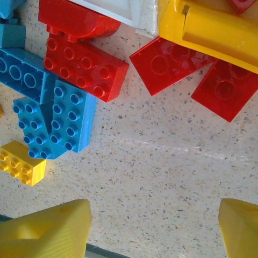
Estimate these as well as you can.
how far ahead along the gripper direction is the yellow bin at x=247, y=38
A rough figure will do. 2 inches.
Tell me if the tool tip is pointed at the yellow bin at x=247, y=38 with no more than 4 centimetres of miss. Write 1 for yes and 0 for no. 0
